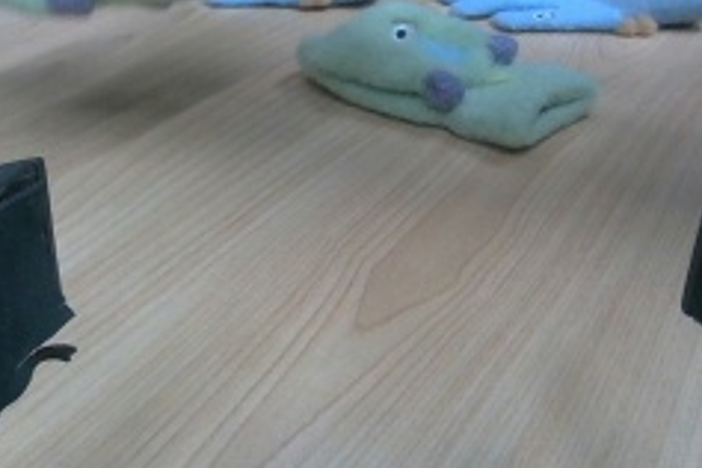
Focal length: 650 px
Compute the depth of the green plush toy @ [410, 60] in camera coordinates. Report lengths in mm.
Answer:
264 millimetres from the camera.
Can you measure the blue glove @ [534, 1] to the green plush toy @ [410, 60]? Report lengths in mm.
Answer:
It comes to 128 millimetres.
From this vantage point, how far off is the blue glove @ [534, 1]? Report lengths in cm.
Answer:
Close to 35.0 centimetres.
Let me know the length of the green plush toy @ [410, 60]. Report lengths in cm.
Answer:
11.2 centimetres, roughly.
